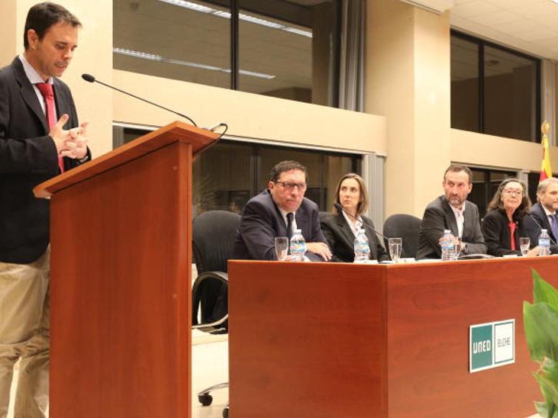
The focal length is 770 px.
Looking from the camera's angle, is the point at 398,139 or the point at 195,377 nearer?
the point at 195,377

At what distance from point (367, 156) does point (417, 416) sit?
5.26 metres

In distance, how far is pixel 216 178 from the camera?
261 inches

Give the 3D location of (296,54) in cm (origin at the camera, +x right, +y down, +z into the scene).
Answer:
(18, -156, 771)

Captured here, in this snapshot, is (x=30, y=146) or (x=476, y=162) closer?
(x=30, y=146)

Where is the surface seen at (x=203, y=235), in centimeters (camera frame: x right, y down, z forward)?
(-33, 12, 342)

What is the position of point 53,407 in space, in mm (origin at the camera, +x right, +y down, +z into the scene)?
(-545, 482, 1888)

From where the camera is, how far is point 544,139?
8331 mm

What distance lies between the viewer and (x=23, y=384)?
2.06 meters

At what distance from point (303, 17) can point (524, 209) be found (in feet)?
12.9

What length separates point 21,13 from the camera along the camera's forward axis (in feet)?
15.1

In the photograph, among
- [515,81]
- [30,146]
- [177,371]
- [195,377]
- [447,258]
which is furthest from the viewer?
[515,81]

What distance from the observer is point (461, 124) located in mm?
9415

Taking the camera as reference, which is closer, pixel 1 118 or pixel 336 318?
pixel 1 118

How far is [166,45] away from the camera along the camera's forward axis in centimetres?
656

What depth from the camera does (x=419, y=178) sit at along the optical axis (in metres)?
7.64

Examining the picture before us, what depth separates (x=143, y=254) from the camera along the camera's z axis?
166 cm

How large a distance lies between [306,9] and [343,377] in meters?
5.93

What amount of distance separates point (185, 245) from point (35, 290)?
2.02 feet

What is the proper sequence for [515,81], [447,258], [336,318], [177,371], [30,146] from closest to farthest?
[177,371] < [30,146] < [336,318] < [447,258] < [515,81]

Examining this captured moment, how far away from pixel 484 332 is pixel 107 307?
1.66m

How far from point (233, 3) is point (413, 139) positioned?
2.19 meters

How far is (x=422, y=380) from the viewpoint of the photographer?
2.56 m
